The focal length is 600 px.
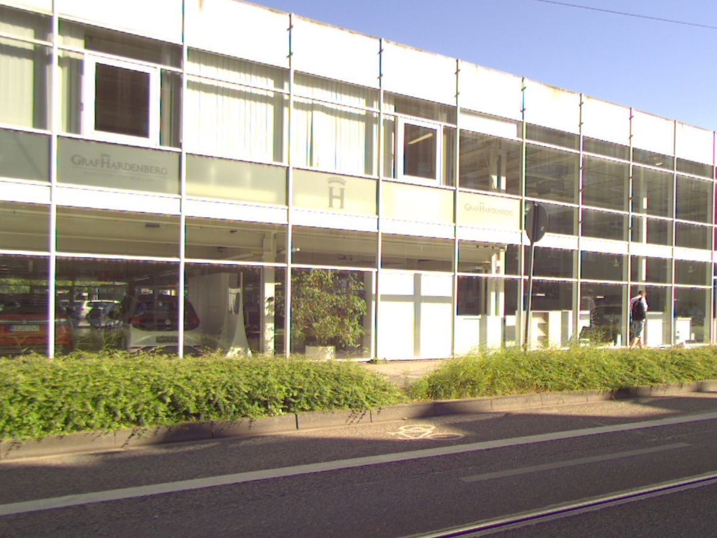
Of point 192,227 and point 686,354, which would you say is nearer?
point 686,354

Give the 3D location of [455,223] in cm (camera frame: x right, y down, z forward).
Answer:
(238, -107, 1480)

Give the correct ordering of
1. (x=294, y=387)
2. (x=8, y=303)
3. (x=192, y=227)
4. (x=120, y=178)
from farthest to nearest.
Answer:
(x=192, y=227), (x=120, y=178), (x=8, y=303), (x=294, y=387)

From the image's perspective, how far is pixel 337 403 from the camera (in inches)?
297

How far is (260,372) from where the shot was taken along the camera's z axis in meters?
7.39

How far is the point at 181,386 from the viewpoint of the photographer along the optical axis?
6.80 m

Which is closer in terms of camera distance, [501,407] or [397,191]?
[501,407]

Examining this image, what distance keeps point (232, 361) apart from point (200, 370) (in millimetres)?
482

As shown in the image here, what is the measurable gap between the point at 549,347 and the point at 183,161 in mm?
7444

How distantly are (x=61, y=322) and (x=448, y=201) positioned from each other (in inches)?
357

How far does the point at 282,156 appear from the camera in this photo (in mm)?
12639

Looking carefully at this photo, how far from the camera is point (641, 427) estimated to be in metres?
6.86

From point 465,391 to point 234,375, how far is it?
334 centimetres

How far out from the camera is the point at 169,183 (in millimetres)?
11642

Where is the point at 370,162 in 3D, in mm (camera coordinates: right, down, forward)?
(281, -2311, 13884)

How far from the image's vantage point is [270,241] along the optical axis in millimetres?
13532

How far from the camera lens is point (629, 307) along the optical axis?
53.4 feet

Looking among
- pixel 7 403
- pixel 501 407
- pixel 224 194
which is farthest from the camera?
pixel 224 194

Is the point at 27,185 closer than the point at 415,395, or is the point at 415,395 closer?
the point at 415,395

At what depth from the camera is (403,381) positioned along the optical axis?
31.2 feet

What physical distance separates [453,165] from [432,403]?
784 centimetres

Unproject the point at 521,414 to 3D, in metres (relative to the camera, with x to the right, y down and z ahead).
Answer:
(2.08, 1.78, 7.55)

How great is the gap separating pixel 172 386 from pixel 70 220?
6.36 m
